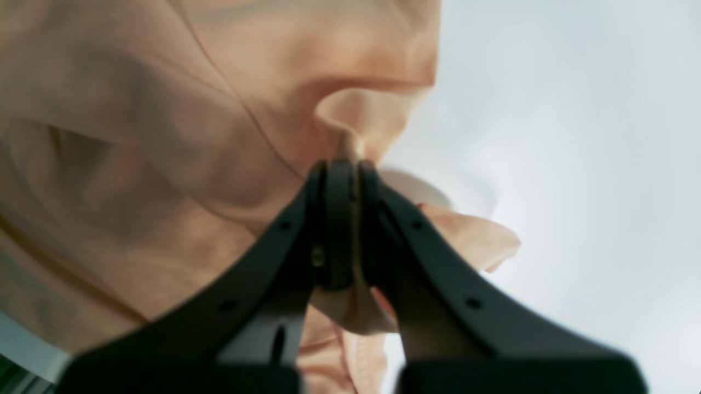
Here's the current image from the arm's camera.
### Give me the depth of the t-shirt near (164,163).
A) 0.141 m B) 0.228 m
A

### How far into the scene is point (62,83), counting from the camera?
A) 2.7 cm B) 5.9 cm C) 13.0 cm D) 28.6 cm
C

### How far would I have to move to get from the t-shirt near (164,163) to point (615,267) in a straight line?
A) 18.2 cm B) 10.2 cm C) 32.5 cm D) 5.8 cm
C

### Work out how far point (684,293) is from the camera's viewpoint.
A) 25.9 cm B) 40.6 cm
A

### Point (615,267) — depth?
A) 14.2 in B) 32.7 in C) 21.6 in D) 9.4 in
D

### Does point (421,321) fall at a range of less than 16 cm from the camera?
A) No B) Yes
B

